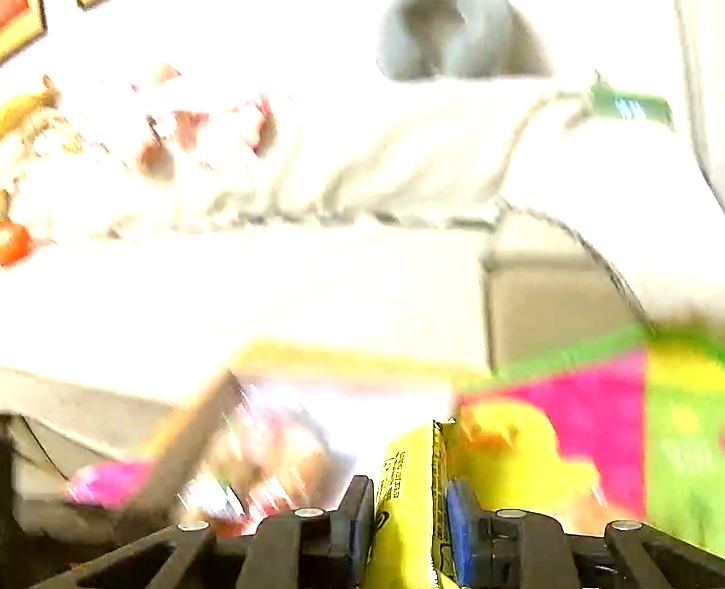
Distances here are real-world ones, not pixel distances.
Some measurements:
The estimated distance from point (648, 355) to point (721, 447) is 0.104 m.
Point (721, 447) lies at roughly 0.327 m from the camera.
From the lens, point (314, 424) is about 0.392 m away.
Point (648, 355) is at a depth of 0.401 m.
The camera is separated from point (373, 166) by 1.071 m.
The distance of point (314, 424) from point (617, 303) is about 0.261 m.
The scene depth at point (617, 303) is 0.395 m.
